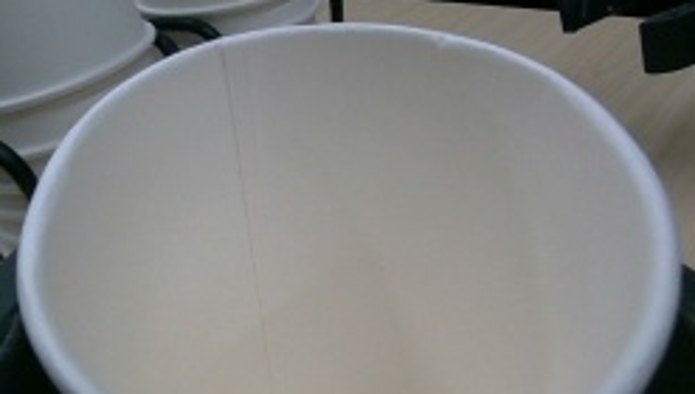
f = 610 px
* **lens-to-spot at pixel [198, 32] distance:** 250 mm
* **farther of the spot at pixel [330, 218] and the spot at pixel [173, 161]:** the spot at pixel [330, 218]
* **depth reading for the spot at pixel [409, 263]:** 119 mm
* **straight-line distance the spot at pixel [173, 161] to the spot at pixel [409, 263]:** 50 mm
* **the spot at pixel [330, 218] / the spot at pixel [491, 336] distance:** 37 mm
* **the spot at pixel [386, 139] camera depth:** 105 mm
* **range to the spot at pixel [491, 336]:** 103 mm
